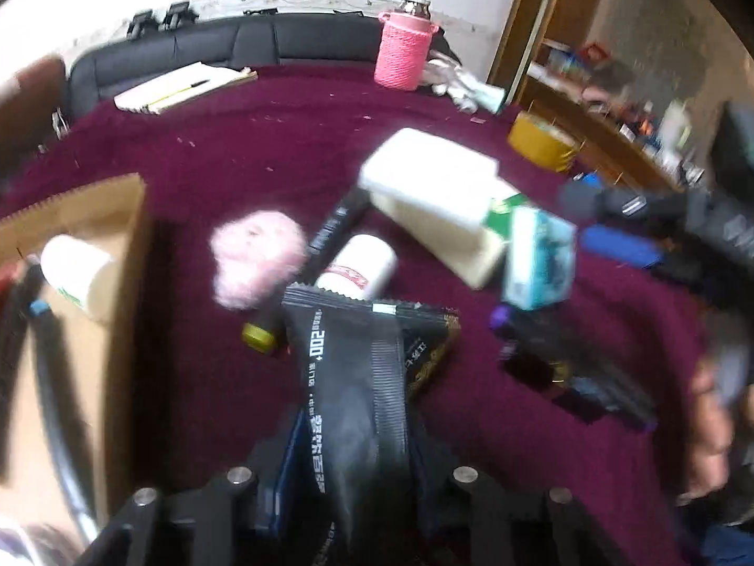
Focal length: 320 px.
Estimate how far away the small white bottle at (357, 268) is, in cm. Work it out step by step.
Physical size: about 2.8 cm
Opposite edges: (337, 255), (384, 287)
Apparent size = sqrt((384 - 337)^2 + (287 - 255)^2) = 57 px
Distance = focal length * physical size / apparent size = 320 * 2.8 / 57 = 15.7 cm
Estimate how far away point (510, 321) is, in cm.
16.6
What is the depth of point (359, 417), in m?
0.10
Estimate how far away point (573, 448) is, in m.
0.14
